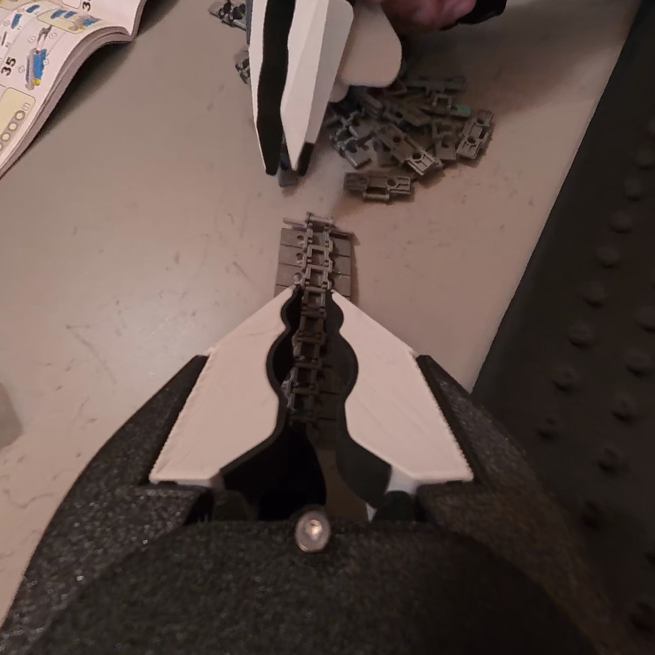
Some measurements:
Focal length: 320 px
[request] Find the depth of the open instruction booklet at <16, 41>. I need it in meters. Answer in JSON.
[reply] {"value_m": 0.203}
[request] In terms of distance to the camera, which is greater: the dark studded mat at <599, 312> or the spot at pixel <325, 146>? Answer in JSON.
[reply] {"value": "spot at pixel <325, 146>"}
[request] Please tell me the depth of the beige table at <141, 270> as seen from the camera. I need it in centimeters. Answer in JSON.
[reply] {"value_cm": 17.6}
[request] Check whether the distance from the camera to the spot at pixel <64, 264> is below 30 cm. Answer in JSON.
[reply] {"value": true}
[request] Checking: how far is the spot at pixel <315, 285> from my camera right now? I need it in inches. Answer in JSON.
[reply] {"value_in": 6.5}
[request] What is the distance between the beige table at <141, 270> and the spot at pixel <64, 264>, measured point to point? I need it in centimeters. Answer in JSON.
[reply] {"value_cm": 4.5}
